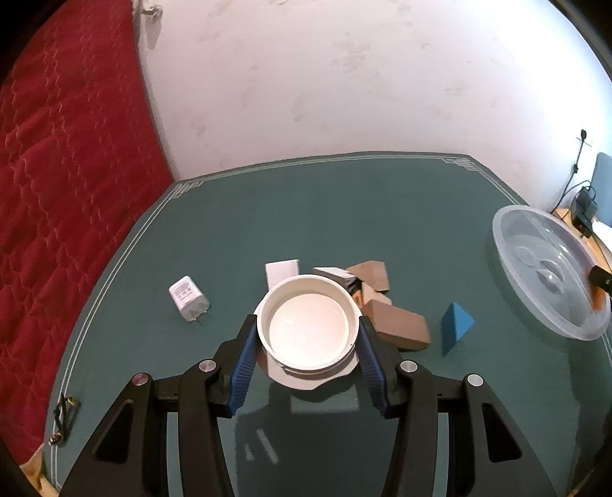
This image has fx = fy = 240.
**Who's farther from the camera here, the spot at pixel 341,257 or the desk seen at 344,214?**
the desk seen at 344,214

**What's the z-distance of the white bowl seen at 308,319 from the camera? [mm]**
117 mm

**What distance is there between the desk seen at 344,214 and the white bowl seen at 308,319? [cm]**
22.2 cm

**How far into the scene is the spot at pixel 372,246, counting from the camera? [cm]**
26.0 cm

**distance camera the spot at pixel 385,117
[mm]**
440 mm

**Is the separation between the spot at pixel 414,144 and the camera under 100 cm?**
yes

